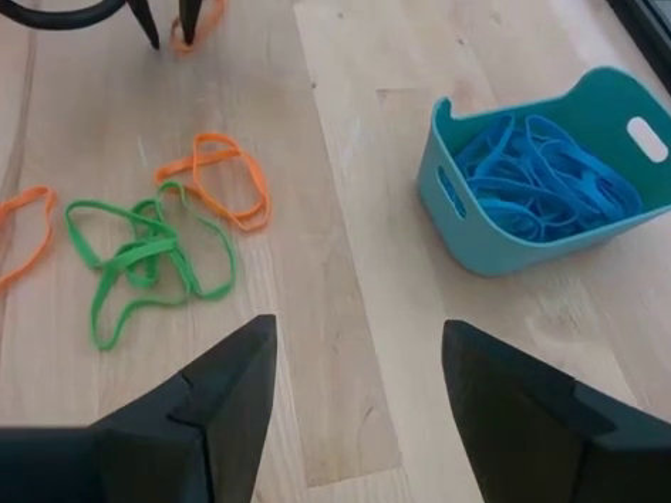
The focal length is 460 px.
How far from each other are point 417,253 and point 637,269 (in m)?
0.147

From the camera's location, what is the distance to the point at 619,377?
265mm

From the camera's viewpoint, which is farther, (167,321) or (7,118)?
(7,118)

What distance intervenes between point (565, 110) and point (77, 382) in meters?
0.333

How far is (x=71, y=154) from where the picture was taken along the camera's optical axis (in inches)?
10.85

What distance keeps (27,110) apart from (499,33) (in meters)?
0.364

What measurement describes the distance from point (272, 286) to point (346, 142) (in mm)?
116

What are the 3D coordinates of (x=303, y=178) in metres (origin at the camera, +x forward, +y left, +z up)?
(0.294, 0.021, 0.047)

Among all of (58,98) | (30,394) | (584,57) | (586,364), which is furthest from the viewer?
(584,57)

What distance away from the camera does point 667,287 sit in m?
0.299

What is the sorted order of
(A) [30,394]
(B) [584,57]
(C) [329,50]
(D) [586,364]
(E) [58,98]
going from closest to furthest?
(A) [30,394]
(D) [586,364]
(E) [58,98]
(C) [329,50]
(B) [584,57]

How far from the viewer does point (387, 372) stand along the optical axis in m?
0.245

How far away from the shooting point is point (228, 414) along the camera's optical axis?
0.216 ft

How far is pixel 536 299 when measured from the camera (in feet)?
0.919

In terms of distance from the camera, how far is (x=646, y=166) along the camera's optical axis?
0.976ft

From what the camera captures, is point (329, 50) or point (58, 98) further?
point (329, 50)

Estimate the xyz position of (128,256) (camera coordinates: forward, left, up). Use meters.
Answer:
(0.230, 0.105, -0.003)

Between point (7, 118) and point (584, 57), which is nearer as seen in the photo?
point (7, 118)

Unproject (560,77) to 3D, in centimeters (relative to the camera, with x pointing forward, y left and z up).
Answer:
(37.9, -18.2, 14.1)

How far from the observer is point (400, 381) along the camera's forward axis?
0.244 metres

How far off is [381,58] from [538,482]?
0.341m

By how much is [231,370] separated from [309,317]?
0.179m

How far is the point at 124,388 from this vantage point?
220 mm
